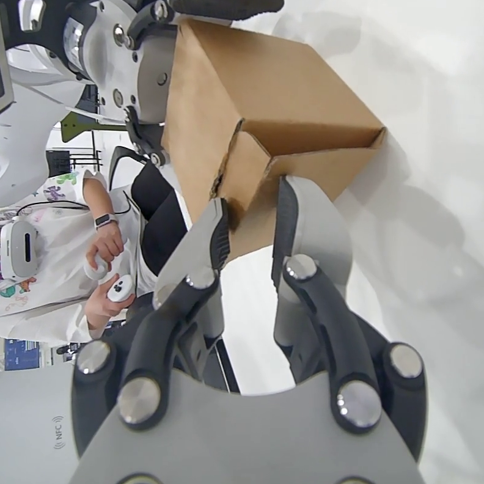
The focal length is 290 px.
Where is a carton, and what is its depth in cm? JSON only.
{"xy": [270, 91], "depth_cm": 12.5}
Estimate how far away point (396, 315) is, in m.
0.15
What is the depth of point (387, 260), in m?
0.15
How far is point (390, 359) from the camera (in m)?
0.07
